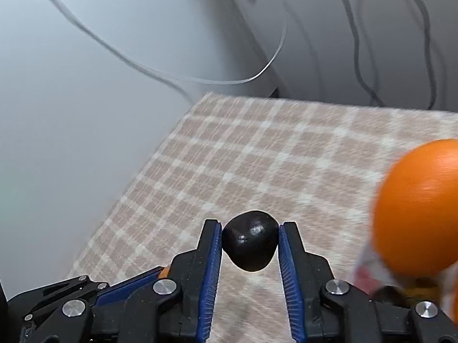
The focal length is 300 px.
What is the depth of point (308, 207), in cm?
24.5
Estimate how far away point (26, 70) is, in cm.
28.7
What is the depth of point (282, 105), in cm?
35.3
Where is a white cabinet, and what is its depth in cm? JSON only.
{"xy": [1, 90], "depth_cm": 26.6}
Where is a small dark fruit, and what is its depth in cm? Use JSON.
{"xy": [250, 245], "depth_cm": 12.0}
